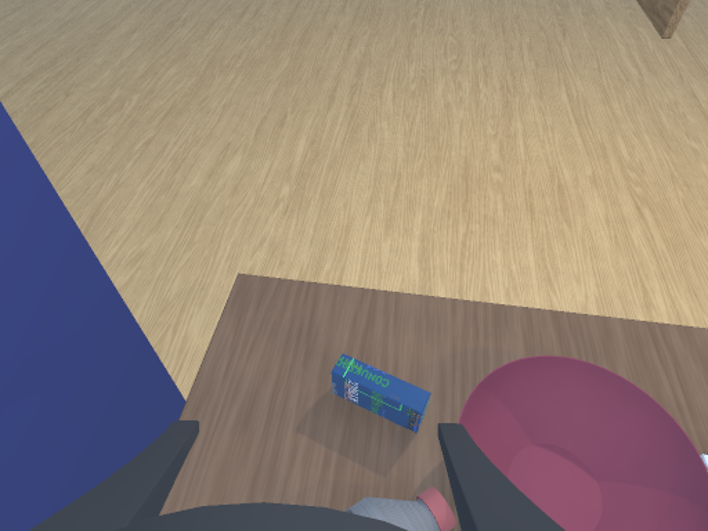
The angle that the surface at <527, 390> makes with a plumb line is 42°.
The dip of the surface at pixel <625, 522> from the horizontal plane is 38°.
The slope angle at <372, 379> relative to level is 1°.
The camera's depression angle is 49°.
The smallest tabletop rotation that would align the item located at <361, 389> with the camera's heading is 63°.
